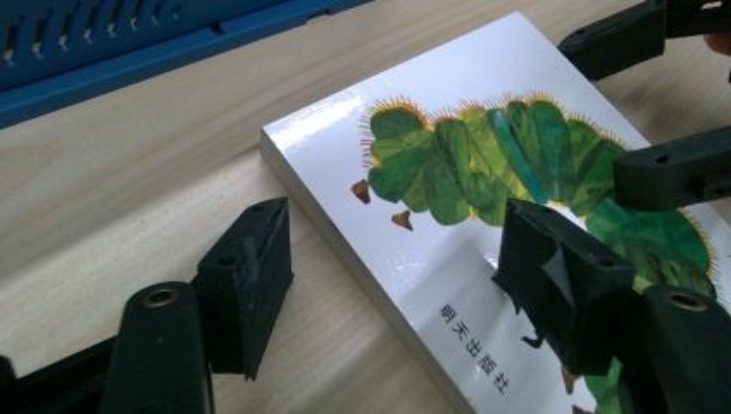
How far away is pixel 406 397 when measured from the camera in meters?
0.10

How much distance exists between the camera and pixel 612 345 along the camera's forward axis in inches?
2.59

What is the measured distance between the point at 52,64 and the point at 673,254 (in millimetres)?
203

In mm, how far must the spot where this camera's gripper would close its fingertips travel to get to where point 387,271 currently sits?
18

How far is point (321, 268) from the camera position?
109 mm

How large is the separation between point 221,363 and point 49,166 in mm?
81

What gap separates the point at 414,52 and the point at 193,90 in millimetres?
89

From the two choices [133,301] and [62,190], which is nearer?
[133,301]

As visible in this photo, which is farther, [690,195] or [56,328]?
[690,195]

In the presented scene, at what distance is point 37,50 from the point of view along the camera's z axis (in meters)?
0.10

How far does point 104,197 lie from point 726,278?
0.20 metres

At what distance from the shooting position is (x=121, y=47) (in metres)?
0.12

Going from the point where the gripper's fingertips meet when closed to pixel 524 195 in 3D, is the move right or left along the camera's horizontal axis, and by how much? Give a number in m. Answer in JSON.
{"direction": "right", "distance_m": 0.042}

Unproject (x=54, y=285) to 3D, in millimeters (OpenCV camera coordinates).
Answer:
(-76, 19, 91)

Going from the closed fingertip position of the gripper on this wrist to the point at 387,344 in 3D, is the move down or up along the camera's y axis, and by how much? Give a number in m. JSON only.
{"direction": "down", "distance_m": 0.031}

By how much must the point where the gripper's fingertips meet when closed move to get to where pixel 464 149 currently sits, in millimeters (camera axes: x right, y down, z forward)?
(23, -26, 8)

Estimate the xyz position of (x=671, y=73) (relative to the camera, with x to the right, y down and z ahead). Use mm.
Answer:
(165, -72, 200)

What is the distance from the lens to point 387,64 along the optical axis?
0.496 feet

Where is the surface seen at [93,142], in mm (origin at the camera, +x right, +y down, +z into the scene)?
(-79, -19, 109)

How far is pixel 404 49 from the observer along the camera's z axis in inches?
6.21

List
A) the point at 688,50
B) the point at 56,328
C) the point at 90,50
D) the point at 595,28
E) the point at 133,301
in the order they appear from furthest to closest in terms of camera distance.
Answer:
the point at 688,50 > the point at 595,28 > the point at 90,50 > the point at 56,328 > the point at 133,301

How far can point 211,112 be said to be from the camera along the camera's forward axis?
0.400 feet

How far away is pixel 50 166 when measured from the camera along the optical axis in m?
0.10

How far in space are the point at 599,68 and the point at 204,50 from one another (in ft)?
0.53

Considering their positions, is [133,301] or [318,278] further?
[318,278]

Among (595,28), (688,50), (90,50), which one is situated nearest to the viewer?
(90,50)

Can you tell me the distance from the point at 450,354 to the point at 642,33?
154 millimetres
